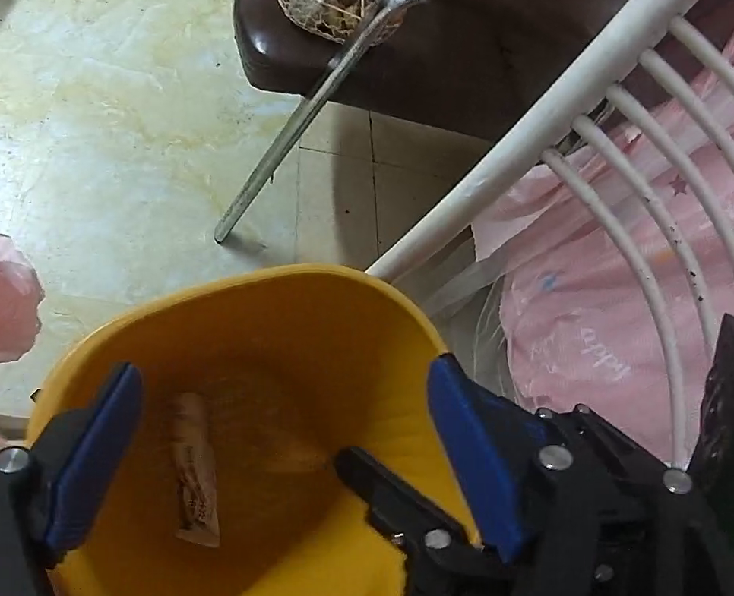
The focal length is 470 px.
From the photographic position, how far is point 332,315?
0.913 feet

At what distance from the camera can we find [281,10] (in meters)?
0.542

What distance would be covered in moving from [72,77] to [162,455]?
0.964 meters

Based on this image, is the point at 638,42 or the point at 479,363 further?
the point at 479,363

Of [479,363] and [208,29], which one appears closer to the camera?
[479,363]

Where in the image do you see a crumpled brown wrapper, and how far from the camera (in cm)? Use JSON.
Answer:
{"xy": [193, 481], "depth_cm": 31.9}

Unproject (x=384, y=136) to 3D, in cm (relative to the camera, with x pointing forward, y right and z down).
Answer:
(114.9, 5.2, -41.1)

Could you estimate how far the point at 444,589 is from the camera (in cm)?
10.7

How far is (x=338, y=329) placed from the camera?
295 millimetres

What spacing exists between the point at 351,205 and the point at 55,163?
660mm

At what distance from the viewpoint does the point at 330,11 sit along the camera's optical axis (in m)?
0.511

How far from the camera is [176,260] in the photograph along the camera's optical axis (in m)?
0.843

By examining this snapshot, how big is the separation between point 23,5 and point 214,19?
55.5cm

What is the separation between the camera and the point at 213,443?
13.55 inches

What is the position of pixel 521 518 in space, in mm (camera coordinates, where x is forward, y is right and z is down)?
(71, 28, 38)

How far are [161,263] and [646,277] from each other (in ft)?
2.621

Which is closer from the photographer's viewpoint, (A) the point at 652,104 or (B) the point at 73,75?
(A) the point at 652,104

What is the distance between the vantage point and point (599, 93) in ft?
0.866
